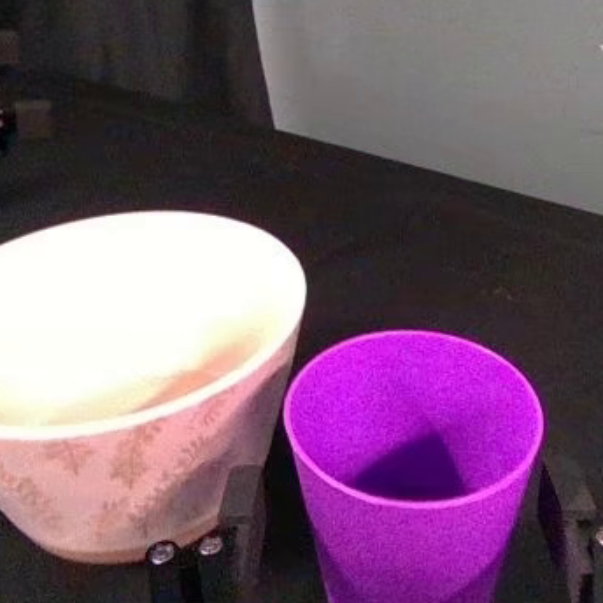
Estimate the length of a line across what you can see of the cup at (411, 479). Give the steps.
Real span ~ 5.2 cm
Endpoints: (302, 486), (530, 472)
Span in pixels = sqrt((530 - 302)**2 + (486 - 472)**2) = 228 px
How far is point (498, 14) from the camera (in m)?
0.748
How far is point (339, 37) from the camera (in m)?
0.897
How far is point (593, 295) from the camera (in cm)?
36.3
